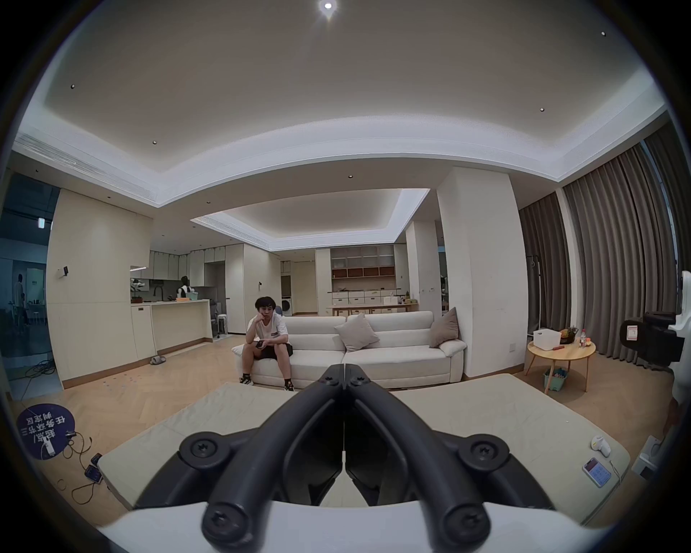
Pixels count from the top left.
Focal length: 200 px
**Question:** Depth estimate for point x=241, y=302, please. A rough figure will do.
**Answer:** The depth is 16 ft.

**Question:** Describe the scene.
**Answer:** A large open-plan living space is seen past a pair of black gripper jaws. Someone sits at the left end of a pale couch, with a kitchen area and cabinets in the background. Long drapes hang on the right near a small table, and cables lie on the floor at the left.

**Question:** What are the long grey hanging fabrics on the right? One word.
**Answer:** Curtains

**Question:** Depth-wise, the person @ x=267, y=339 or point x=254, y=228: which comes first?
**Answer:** The person @ x=267, y=339, I think.

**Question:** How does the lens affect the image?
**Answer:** The wide fisheye lens curves straight lines and leaves dark, rounded corners.

